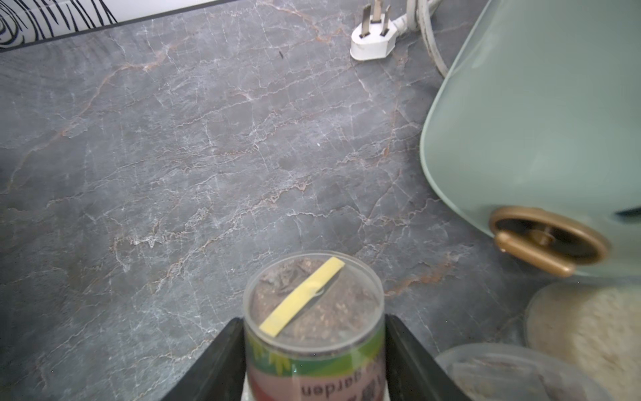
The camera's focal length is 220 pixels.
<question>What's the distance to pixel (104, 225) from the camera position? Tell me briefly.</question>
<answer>I'd estimate 18.5 centimeters.</answer>
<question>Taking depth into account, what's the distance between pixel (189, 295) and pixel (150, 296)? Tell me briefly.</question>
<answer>approx 3.1 centimeters</answer>
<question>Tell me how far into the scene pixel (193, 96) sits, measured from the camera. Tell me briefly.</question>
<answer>Pixel (193, 96) sits about 20.9 centimeters away.</answer>
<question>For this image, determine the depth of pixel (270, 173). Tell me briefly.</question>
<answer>It's about 18.1 centimeters away.</answer>
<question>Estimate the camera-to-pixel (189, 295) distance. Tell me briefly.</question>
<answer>The depth is 16.3 centimeters.</answer>
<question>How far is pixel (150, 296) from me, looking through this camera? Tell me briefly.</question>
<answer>That's 16.6 centimeters.</answer>
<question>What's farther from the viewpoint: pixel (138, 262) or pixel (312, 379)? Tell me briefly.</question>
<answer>My answer is pixel (138, 262).</answer>
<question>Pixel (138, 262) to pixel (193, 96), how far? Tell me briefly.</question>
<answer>Approximately 14.2 centimeters.</answer>
